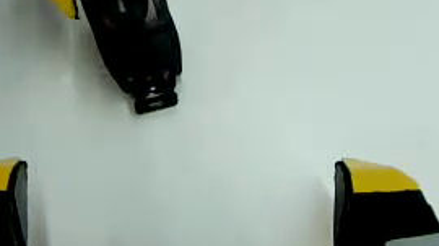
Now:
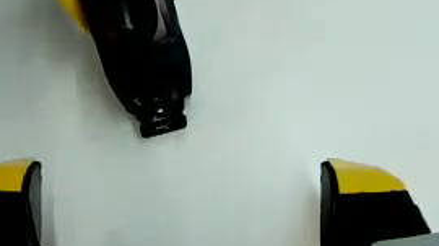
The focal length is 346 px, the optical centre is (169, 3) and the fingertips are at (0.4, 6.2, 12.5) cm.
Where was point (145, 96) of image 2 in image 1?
[139, 76]
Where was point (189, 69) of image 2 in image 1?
[179, 50]
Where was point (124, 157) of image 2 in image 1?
[119, 149]
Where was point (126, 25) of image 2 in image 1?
[119, 8]
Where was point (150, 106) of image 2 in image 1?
[143, 85]
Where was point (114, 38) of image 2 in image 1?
[109, 23]
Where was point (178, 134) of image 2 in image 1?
[170, 116]
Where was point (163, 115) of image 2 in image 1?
[156, 93]
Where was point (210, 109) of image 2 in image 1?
[201, 101]
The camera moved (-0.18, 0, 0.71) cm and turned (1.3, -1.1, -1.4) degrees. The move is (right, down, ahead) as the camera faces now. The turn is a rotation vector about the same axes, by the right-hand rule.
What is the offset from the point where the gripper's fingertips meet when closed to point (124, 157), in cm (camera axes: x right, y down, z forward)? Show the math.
Same point in image 1: (119, 149)
Lens distortion: too large to triangulate
Estimated depth ~ 15.8 cm
Right of the camera ~ -2.2 cm
Down from the camera ~ 7.6 cm
Offset = (right, down, depth) - fingertips = (-2.2, 7.6, 15.8) - (0.4, 6.2, 12.5) = (-2.6, 1.4, 3.3) cm
Between the fingers? no
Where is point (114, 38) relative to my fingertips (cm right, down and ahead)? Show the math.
Same point in image 1: (109, 23)
Lens distortion: small
Without the rotation = (109, 23) rotated by (-1.3, 1.1, 1.4) degrees = (115, 29)
Disparity in y = 29 - 38 = -9 px, too small to triangulate
Estimated depth ~ 15.8 cm
Right of the camera = (x - centre x) * depth / focal length = (114 - 169) * 15.8 / 346 = -2.5 cm
Down from the camera = (y - centre y) * depth / focal length = (38 - 3) * 15.8 / 346 = 1.6 cm
Offset = (right, down, depth) - fingertips = (-2.5, 1.6, 15.8) - (0.4, 6.2, 12.5) = (-2.9, -4.6, 3.3) cm
Between the fingers? no
